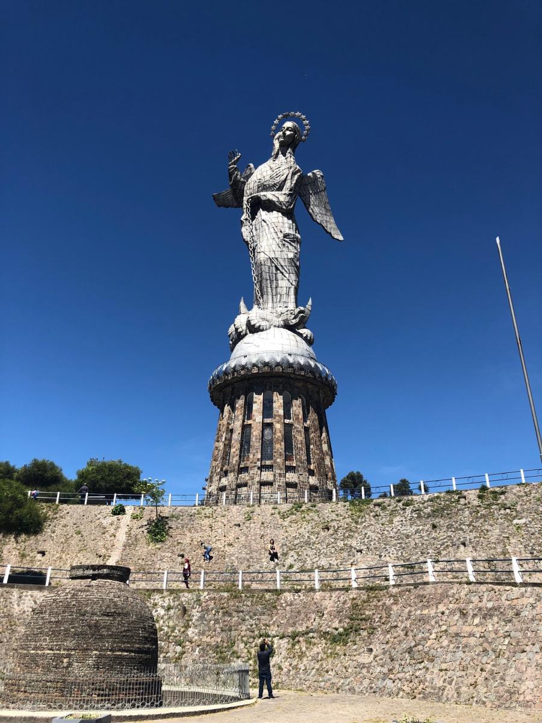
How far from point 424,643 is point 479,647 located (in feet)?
6.32

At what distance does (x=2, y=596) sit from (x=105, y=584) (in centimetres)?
1252

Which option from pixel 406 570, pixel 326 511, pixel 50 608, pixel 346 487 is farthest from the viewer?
pixel 346 487

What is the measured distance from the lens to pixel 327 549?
29.6 metres

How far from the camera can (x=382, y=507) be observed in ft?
103

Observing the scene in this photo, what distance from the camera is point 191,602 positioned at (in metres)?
24.5

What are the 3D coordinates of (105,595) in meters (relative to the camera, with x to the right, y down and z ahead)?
(-4.44, 6.28, 15.17)

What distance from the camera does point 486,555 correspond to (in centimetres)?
2577

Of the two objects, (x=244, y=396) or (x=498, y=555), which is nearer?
(x=498, y=555)

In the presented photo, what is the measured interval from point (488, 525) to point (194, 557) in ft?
50.9

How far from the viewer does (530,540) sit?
85.0ft

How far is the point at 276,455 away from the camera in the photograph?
42.3 metres

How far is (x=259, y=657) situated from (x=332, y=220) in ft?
138

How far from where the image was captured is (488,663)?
15672mm

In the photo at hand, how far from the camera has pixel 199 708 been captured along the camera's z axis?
14398 mm

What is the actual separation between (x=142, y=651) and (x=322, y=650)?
7898 millimetres

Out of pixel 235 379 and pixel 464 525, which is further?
pixel 235 379

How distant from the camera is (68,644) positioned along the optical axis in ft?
46.5

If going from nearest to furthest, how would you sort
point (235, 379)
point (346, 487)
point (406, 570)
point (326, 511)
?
point (406, 570) → point (326, 511) → point (235, 379) → point (346, 487)

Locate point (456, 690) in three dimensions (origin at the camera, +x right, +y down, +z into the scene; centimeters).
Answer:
(512, 907, 1557)

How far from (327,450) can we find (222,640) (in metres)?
24.8

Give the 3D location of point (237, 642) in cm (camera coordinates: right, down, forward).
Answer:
(-132, 1106, 2223)
